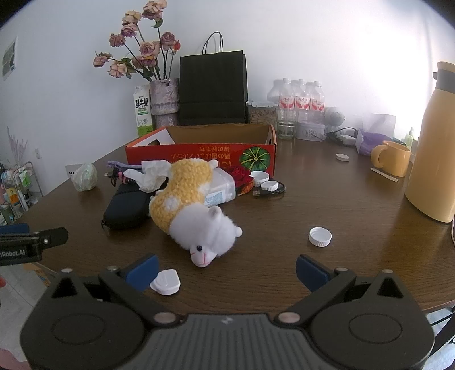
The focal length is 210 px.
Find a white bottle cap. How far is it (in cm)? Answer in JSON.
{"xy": [269, 185], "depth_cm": 36.7}
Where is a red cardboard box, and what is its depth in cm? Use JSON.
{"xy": [248, 145], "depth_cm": 39.0}
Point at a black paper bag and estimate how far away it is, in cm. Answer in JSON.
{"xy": [213, 89], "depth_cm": 70.0}
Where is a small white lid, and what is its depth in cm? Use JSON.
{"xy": [320, 236], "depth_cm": 25.2}
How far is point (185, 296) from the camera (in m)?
0.20
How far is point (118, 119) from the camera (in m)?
0.94
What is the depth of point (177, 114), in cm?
80.5
